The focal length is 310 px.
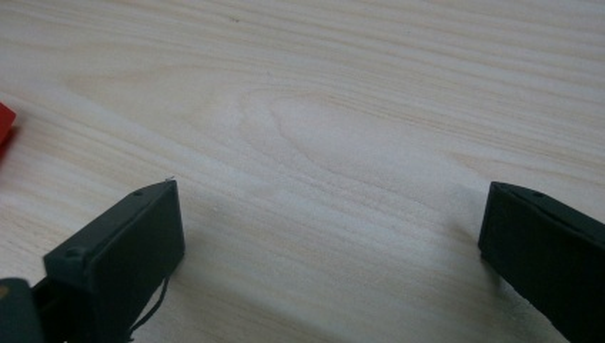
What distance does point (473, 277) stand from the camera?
9.2 cm

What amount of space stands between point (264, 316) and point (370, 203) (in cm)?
4.7

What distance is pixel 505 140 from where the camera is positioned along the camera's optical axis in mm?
114

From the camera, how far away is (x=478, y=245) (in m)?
0.096

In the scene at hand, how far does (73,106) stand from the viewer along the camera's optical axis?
0.122 meters

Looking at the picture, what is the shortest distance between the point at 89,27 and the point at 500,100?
0.183 meters

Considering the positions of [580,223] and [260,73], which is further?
[260,73]

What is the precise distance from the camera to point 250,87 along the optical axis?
12.6 centimetres

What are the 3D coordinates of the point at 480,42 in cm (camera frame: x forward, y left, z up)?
(13.7, -8.0, 5.7)

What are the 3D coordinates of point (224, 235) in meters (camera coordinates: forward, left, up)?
(0.098, 0.024, -0.020)

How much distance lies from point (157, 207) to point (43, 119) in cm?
8.8

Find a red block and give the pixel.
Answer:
(4, 123)

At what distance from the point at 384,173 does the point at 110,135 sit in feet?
0.334

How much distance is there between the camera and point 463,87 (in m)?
0.125

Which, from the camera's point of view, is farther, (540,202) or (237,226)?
(237,226)

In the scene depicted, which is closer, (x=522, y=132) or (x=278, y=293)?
(x=278, y=293)

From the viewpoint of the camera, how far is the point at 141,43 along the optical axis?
0.138 m

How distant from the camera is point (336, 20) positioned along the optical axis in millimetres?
144
